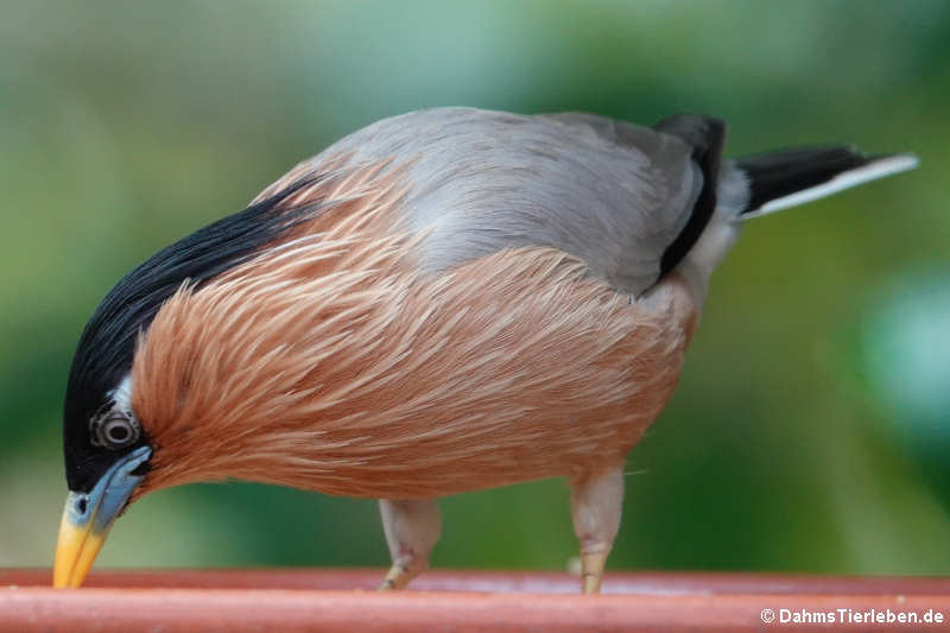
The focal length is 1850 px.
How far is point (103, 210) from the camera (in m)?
0.498
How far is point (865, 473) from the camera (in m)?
0.486
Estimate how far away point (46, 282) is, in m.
0.492
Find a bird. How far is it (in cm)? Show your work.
Pixel: (428, 321)
Edge pixels: (65, 445), (914, 160)
Size in the image = sqrt((914 - 65)^2 + (445 - 160)^2) = 896 px
Actual size ≈ 17.0 cm
Depth = focal length * actual size / size in the image = 1850 * 17.0 / 896 = 35.1 cm
